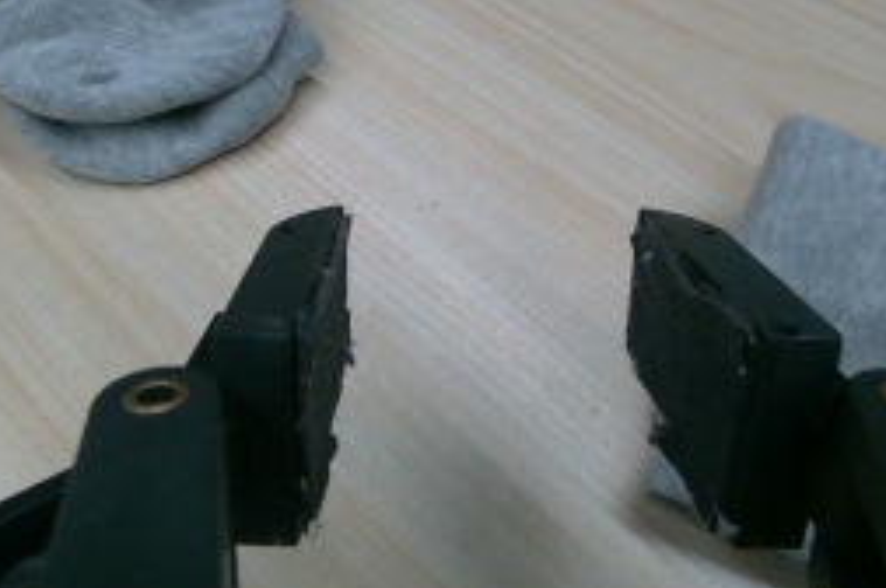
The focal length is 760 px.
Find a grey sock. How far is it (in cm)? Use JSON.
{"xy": [152, 148], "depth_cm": 16.8}
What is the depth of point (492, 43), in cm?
19.8
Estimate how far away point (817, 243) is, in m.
0.134
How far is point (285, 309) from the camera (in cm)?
7.4
